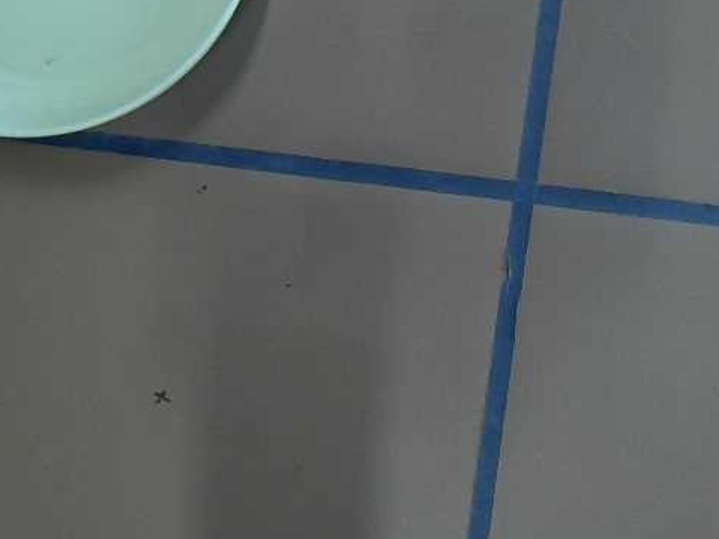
<question>Is the spot at (707, 344) in excess of 0.2 m from the lens?</question>
<answer>yes</answer>
<question>I'm wondering how far the spot at (586, 317) is from the spot at (240, 529). (Unit: meters)</question>
<answer>It's about 0.20 m.</answer>
<question>Check: the spot at (20, 271) nearer than 0.7 m to camera?</question>
<answer>yes</answer>
